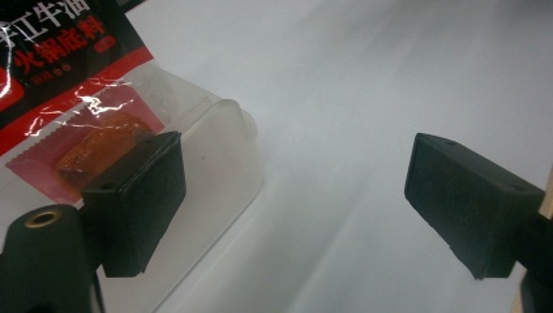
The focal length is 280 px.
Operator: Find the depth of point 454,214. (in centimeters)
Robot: Roughly 8.1 cm
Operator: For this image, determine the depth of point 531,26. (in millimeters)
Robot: Roughly 245 mm
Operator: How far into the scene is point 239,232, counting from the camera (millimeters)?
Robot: Roughly 176 mm
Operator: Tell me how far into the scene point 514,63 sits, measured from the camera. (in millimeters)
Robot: Roughly 223 mm
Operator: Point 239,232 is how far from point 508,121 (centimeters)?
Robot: Roughly 19.4 cm
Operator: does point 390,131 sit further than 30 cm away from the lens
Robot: No
